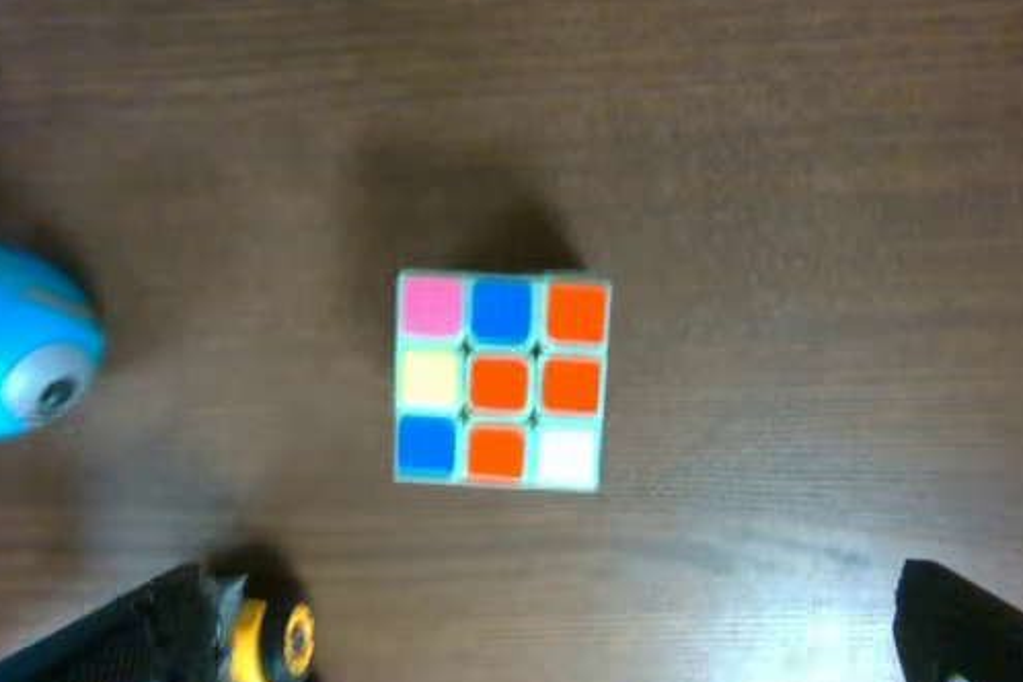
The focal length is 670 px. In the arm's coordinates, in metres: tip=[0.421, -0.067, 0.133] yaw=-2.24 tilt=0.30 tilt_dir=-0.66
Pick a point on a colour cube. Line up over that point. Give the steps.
Colour cube: at (500, 362)
Spot straight below the gripper: (540, 448)
Offset right in the image ≈ -0.011 m
Offset up in the image ≈ 0.023 m
Image right, in the arm's axes = (cos(yaw), sin(yaw)) = (cos(-2.24), sin(-2.24)) = (-0.620, -0.784)
Image up, in the arm's axes = (-sin(yaw), cos(yaw)) = (0.784, -0.620)
Move = offset right × image right + offset up × image up = -0.011 × (-0.620, -0.784) + 0.023 × (0.784, -0.620) = (0.025, -0.006) m
Target = tip + move = (0.421, -0.067) + (0.025, -0.006) = (0.446, -0.073) m
Distance to move = √(0.025² + (-0.006)²) = 0.026 m
Already lined up (within 0.02 m)? 0.026 ≥ 0.02, so no
